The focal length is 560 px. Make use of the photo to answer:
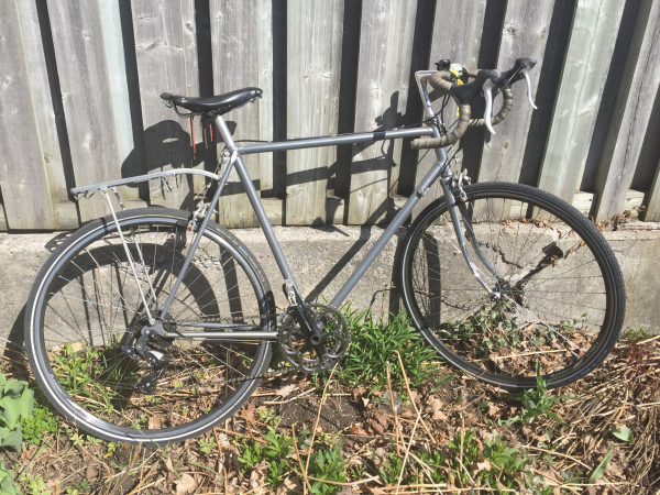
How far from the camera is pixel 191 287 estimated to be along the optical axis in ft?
10.5

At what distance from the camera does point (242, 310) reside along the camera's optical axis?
3.31 meters

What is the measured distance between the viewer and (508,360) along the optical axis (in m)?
3.32

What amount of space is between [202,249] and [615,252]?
244 centimetres

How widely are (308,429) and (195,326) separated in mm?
777

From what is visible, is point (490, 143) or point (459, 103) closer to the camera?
point (459, 103)

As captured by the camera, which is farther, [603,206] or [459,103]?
[603,206]

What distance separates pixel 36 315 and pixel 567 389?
9.15 ft

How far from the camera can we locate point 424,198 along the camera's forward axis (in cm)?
329

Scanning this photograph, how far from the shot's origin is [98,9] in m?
2.67

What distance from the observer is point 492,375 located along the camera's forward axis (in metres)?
3.16

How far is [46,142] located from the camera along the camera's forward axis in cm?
296

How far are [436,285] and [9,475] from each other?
237 centimetres

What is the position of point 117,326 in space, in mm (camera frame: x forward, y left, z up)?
(3248, 1233, -456)

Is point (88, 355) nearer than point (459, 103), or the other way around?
point (459, 103)

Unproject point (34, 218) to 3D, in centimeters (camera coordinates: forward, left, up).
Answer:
(305, 161, 16)

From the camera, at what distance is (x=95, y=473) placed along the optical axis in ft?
8.66

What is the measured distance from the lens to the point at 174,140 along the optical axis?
2.95 meters

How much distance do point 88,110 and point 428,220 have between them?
1.88m

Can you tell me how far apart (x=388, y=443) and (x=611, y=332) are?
4.25 feet

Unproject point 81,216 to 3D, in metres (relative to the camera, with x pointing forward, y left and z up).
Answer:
(3.07, 1.36, 0.17)
